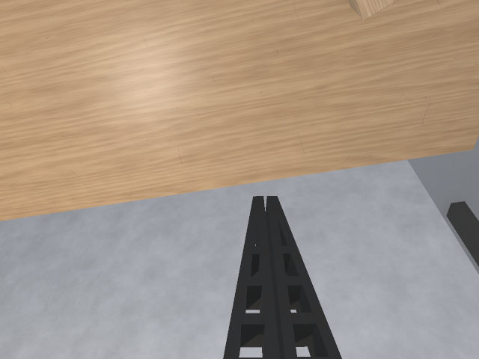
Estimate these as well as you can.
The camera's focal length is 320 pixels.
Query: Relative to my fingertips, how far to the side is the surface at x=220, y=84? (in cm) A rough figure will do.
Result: 3 centimeters left
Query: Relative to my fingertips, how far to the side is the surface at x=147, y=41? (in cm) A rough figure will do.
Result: 12 centimeters left
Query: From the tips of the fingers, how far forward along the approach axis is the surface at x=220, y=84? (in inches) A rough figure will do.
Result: Around 13 inches
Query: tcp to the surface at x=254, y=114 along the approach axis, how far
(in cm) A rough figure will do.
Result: Around 34 centimeters
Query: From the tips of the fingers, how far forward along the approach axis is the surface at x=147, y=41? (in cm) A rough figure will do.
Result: Around 34 centimeters
